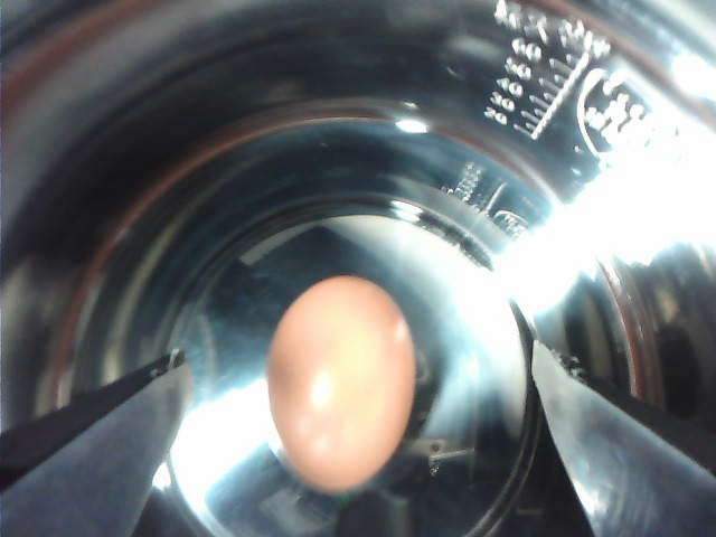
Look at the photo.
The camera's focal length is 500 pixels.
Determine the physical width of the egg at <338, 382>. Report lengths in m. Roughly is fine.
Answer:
0.04m
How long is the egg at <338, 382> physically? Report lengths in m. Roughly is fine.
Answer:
0.06m
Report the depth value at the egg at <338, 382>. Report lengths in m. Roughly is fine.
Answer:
0.12m
